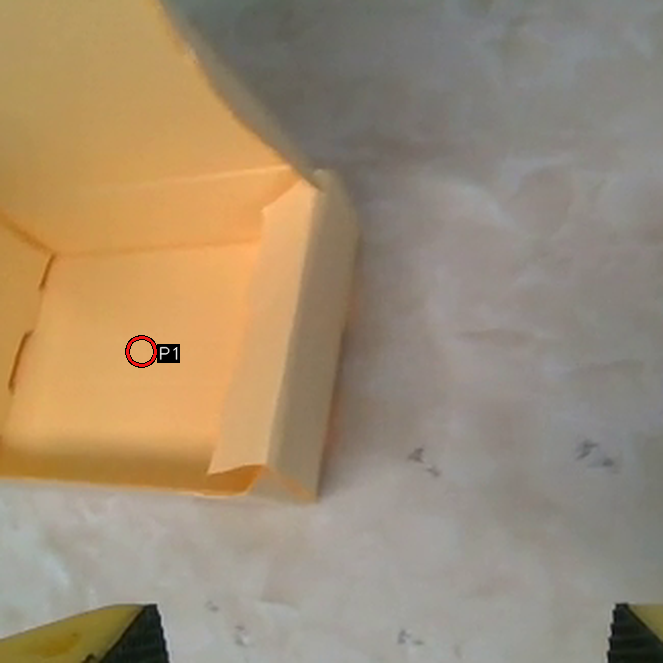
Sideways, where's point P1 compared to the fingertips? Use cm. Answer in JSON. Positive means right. {"right_cm": -9.4}
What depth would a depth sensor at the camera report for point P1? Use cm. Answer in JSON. {"result_cm": 31.1}
